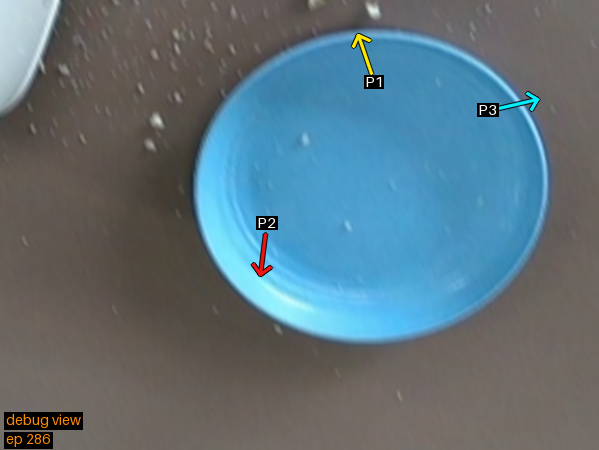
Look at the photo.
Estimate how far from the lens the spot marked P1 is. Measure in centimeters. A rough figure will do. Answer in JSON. {"value_cm": 43}
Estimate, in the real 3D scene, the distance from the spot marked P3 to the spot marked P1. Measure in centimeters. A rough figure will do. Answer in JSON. {"value_cm": 11}
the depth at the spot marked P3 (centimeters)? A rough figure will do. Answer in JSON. {"value_cm": 47}
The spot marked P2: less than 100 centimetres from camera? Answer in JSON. {"value": true}
